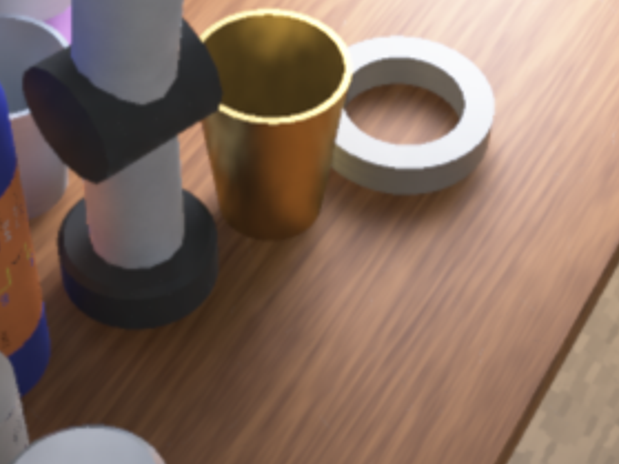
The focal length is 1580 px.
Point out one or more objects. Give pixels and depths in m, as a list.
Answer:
- cup (274, 154): 0.856 m

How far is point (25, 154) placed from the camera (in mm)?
884

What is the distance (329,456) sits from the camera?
0.84 m

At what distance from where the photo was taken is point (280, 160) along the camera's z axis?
862 millimetres

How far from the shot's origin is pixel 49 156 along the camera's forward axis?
0.90 metres

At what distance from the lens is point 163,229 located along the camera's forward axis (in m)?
0.85

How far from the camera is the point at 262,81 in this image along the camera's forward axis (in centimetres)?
91.7

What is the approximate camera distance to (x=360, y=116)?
99.3 cm
